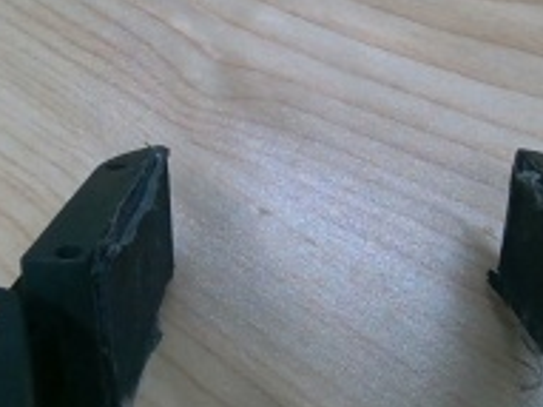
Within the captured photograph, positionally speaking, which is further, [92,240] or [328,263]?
[328,263]

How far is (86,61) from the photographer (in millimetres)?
128

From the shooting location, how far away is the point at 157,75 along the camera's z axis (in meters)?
0.13

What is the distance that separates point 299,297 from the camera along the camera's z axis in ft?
0.34

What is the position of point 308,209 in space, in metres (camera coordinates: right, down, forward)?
(0.007, 0.001, 0.112)

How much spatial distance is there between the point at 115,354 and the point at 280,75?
7.2 centimetres

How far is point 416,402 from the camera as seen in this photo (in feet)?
0.32

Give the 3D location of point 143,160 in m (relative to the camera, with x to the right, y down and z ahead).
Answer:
(-0.018, -0.006, 0.090)

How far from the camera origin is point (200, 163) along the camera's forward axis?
11.7 cm

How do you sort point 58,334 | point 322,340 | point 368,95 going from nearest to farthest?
point 58,334, point 322,340, point 368,95

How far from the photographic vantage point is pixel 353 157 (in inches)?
4.61

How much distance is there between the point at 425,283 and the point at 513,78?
5.0 centimetres

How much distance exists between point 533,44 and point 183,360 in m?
0.10

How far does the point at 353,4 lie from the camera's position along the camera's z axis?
0.13 meters

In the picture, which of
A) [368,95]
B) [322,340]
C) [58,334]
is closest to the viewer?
[58,334]

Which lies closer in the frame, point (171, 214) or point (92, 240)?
point (92, 240)

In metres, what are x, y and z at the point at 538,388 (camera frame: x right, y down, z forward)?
(0.043, 0.029, 0.098)

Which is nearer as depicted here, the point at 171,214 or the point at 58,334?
the point at 58,334

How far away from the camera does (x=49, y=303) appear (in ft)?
0.22

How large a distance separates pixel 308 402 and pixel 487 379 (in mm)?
29

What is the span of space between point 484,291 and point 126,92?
7.8 centimetres

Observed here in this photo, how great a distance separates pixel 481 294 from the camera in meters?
0.10

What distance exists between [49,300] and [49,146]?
5.9 centimetres
